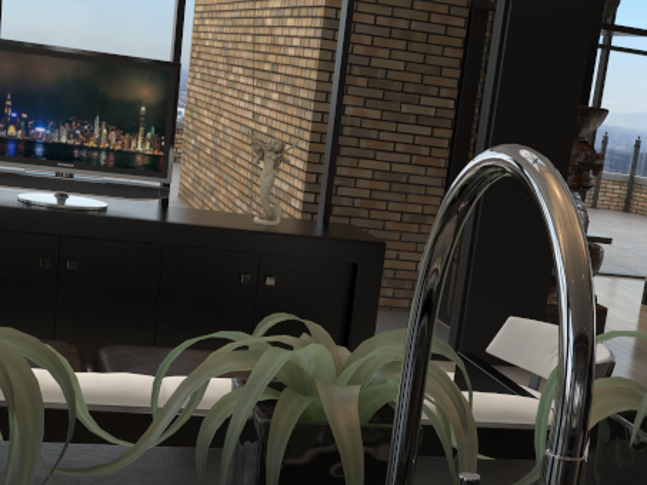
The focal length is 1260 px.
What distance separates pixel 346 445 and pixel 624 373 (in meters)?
6.63

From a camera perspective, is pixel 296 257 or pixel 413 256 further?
pixel 413 256

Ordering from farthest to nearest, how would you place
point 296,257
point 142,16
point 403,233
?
point 403,233, point 142,16, point 296,257

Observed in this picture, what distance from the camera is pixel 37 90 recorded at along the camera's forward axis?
19.6 feet

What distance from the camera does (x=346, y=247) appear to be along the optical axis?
6128mm

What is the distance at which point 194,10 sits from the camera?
259 inches

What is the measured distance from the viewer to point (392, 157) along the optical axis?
6940 millimetres

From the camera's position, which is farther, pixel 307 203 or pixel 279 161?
pixel 307 203

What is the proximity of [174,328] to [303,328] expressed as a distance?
0.63 metres

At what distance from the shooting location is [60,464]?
1363 millimetres

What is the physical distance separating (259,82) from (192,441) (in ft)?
13.5

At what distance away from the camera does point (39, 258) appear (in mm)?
5883

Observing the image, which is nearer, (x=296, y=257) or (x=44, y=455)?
(x=44, y=455)

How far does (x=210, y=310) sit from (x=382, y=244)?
2.90 ft

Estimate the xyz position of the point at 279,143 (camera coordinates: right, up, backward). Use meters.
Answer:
(-0.21, 0.47, -6.25)

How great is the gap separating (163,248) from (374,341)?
4.88 metres

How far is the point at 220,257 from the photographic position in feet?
20.0

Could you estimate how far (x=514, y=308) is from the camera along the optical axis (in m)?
7.15

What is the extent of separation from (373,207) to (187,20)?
1364 mm

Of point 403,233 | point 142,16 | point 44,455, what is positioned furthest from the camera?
point 403,233

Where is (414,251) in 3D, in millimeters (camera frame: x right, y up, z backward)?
(510, -53, -7055)

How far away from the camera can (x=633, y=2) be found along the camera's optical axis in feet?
37.4

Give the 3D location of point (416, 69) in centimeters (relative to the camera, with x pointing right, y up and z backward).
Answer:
(50, 92, -689)
